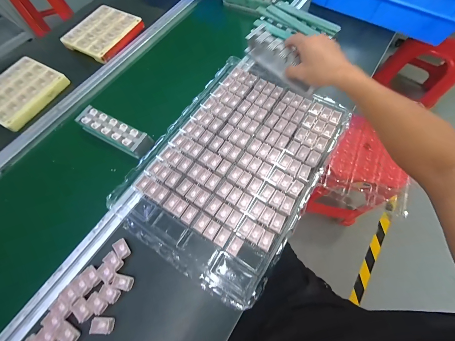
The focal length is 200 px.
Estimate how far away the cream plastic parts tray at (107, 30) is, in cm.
63.8
